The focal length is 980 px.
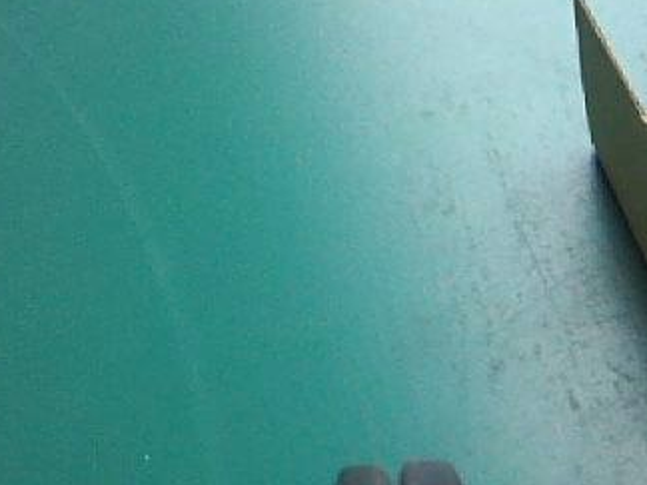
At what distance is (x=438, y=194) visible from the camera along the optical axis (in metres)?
0.443

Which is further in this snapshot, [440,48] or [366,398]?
[440,48]

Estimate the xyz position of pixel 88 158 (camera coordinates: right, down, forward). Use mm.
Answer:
(-119, -42, 514)

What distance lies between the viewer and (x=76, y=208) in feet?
1.642

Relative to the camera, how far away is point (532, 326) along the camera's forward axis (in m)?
0.399

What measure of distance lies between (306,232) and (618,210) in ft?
0.456

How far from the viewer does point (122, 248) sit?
0.480 m

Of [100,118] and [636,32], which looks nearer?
[636,32]

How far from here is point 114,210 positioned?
49.3 cm

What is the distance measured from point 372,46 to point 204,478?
0.740 feet

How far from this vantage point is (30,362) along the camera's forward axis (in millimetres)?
465

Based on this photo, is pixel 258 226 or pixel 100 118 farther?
pixel 100 118

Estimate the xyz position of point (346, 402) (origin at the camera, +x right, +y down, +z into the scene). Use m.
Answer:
(0.010, 0.067, 0.408)

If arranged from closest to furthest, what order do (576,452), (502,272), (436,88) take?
(576,452), (502,272), (436,88)

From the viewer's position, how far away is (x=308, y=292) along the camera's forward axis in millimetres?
438

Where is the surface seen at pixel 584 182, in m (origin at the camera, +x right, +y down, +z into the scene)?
(0.113, -0.026, 0.424)

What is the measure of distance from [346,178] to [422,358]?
0.329ft

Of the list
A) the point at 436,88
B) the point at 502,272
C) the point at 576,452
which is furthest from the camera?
the point at 436,88

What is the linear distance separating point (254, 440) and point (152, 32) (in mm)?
244

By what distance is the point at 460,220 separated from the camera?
1.423 ft

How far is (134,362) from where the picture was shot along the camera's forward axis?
1.470ft

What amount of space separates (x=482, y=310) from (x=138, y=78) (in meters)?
0.233

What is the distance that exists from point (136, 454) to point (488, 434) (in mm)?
151
